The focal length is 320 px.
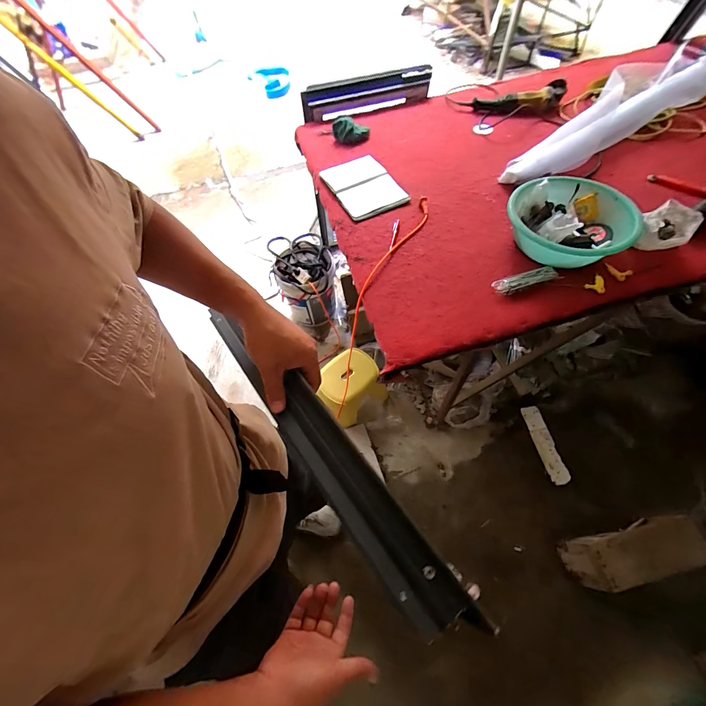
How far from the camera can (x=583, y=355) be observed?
1370 mm

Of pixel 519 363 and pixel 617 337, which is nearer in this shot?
pixel 519 363

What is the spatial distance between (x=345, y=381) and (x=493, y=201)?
85.5 cm

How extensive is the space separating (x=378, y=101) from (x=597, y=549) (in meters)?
1.821

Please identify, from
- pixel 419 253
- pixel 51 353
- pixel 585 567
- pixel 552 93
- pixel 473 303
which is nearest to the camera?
pixel 51 353

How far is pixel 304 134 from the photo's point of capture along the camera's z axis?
1.298 meters

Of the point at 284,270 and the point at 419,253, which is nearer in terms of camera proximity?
the point at 419,253

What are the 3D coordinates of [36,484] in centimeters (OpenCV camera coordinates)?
(-18.5, 7.7, 18.5)

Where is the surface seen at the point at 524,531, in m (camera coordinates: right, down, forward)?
(0.687, 0.715, 1.267)

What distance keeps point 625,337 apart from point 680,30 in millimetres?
1540

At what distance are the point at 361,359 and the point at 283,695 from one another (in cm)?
112.9

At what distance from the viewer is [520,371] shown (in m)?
1.206

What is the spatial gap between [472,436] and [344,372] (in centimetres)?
65.6

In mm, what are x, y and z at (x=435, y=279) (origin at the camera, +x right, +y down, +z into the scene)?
(228, -202, 871)

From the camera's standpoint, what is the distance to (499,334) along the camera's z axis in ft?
2.596

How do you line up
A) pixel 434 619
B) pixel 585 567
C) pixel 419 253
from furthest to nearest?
pixel 585 567
pixel 419 253
pixel 434 619

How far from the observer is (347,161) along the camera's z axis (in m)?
1.169

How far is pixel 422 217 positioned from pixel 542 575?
55.97 inches

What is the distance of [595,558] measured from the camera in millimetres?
1035

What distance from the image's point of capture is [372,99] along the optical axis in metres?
1.285

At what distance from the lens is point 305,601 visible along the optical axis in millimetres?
482

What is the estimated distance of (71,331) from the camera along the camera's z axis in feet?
0.642

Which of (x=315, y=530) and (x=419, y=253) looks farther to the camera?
(x=315, y=530)
